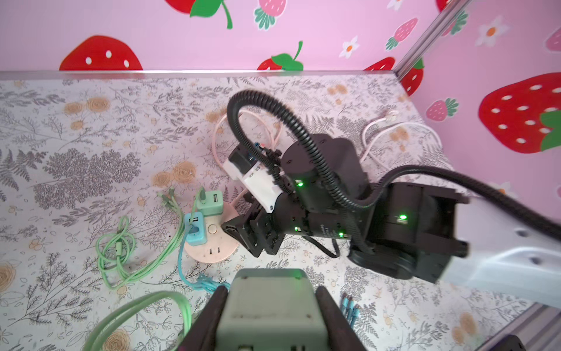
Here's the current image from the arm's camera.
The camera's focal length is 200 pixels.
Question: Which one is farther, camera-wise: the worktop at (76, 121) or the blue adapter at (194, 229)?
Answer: The worktop

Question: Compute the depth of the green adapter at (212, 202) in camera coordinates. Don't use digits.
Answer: Thirty centimetres

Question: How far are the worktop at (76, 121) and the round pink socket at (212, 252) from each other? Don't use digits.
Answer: Thirty-five centimetres

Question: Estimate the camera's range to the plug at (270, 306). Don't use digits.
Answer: Seven centimetres

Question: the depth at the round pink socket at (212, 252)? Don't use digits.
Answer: Thirty-one centimetres

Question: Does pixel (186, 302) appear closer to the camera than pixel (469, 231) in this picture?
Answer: Nope

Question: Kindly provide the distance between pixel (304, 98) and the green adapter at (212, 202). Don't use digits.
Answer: Thirty-eight centimetres

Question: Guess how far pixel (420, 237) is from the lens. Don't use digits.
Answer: Sixteen centimetres

